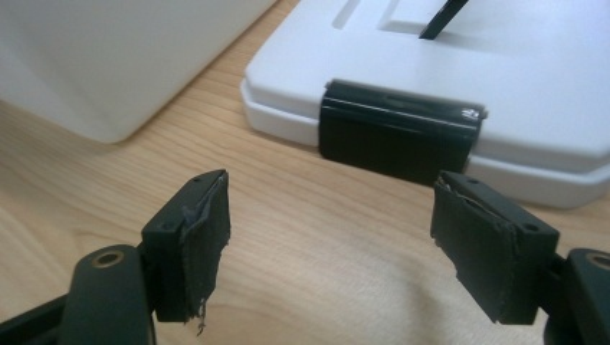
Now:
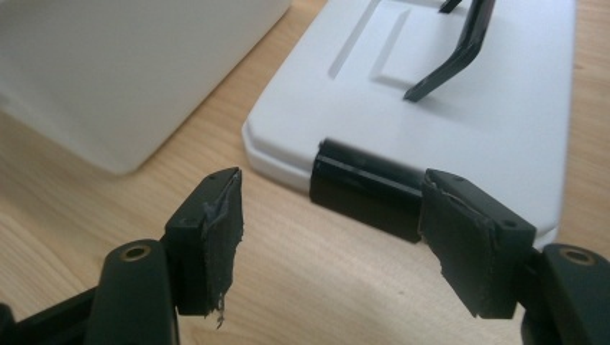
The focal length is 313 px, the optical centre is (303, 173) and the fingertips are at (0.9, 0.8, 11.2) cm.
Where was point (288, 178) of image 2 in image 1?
[293, 132]
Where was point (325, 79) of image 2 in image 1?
[330, 30]
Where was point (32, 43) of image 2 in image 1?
out of view
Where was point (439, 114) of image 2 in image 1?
[462, 47]
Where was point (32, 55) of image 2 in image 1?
out of view
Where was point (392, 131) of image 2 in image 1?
[408, 67]
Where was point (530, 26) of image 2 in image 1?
out of view
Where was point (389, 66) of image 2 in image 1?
[399, 12]
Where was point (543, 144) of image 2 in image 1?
[590, 64]
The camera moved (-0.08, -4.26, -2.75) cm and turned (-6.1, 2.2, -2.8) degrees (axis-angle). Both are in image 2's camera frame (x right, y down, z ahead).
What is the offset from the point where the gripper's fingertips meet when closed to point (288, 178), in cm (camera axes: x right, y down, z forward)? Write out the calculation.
Same point in image 1: (293, 132)
Lens distortion: small
Without the rotation = (293, 132) rotated by (6.1, -2.2, 2.8) degrees = (284, 97)
Parallax in y = 97 - 178 = -81 px
Pixels from centre = 97 - 173 = -76 px
Depth = (focal length * move down - pixels from centre * move ahead) / parallax = (313 * (-4.26) - (-76) * (-2.75)) / (-81) = (-1333.38 - 209) / (-81) = -1542.38 / (-81) = 19.0 cm
Right of the camera = (x - centre x) * depth / focal length = (288 - 303) * 19.0 / 313 = -0.9 cm
Down from the camera = (y - centre y) * depth / focal length = (178 - 173) * 19.0 / 313 = 0.3 cm
Offset = (right, down, depth) - fingertips = (-0.9, 0.3, 19.0) - (0.9, 0.8, 11.2) = (-1.8, -0.5, 7.8) cm
Is that point where the fingertips would close? no
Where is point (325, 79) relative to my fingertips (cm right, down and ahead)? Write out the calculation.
Same point in image 1: (330, 30)
Lens distortion: small
Without the rotation = (330, 30) rotated by (6.1, -2.2, 2.8) degrees = (327, -11)
Parallax in y = -11 - 79 = -90 px
Pixels from centre = -11 - 173 = -184 px
Depth = (focal length * move down - pixels from centre * move ahead) / parallax = (313 * (-4.26) - (-184) * (-2.75)) / (-90) = (-1333.38 - 506) / (-90) = -1839.38 / (-90) = 20.4 cm
Right of the camera = (x - centre x) * depth / focal length = (325 - 303) * 20.4 / 313 = 1.4 cm
Down from the camera = (y - centre y) * depth / focal length = (79 - 173) * 20.4 / 313 = -6.1 cm
Offset = (right, down, depth) - fingertips = (1.4, -6.1, 20.4) - (0.9, 0.8, 11.2) = (0.5, -6.9, 9.2) cm
Is that point where the fingertips would close? no
